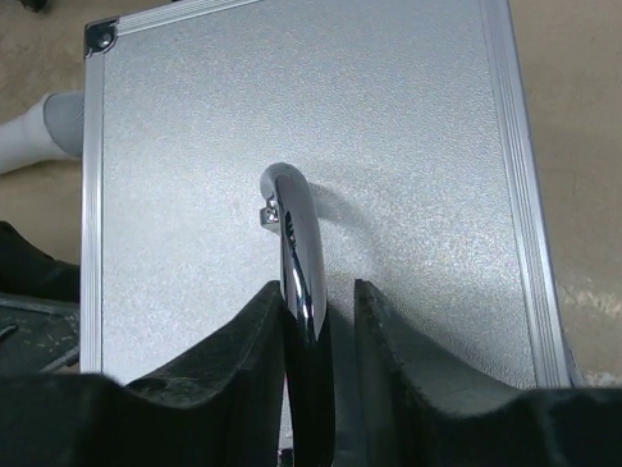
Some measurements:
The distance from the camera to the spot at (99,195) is 18.8 cm.
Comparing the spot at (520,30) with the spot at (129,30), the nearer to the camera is the spot at (129,30).
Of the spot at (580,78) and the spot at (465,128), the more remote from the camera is the spot at (580,78).
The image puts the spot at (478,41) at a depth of 15.7 cm.
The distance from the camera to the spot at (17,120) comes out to 36.2 cm.
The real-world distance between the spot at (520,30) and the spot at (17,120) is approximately 34.8 cm.
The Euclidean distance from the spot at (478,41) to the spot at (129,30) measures 12.9 cm.
